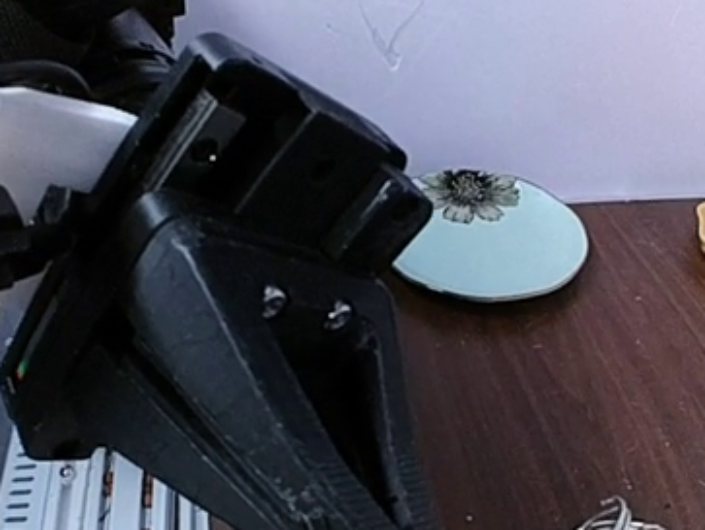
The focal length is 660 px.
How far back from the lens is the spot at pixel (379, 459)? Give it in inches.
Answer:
4.9
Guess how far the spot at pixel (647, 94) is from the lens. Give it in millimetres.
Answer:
671
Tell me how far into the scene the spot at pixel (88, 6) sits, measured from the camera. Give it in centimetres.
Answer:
15.0
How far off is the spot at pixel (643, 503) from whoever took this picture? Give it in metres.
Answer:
0.388
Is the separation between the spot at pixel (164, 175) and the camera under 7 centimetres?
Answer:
No
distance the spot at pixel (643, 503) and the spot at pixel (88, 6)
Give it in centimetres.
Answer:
41.7
